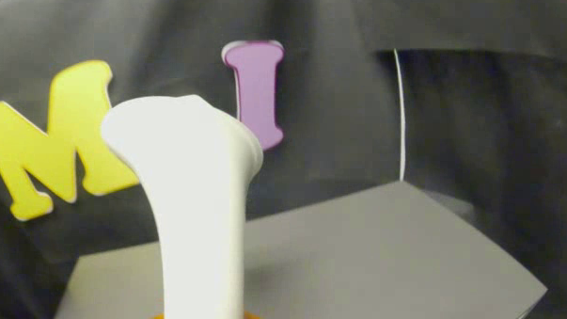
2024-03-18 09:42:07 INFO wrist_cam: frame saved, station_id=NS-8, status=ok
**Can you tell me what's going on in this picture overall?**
A smooth white object with a rounded, wider top stands in the foreground, in front of a flat grey surface. Behind it is dark, wrinkled material with a yellow letter M and a purple letter I against it. A thin white line runs down the dark background on the right.

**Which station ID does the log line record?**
The log line records the station ID as NS-8.

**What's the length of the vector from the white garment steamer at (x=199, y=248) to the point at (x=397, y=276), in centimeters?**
24.8

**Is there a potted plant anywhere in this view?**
No, there is no potted plant in view.

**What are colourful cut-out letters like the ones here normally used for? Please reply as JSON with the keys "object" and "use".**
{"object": "cut-out letters", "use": "spelling out words or names, often as decoration or for learning the alphabet"}

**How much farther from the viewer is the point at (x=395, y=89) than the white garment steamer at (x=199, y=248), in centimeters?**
57.1

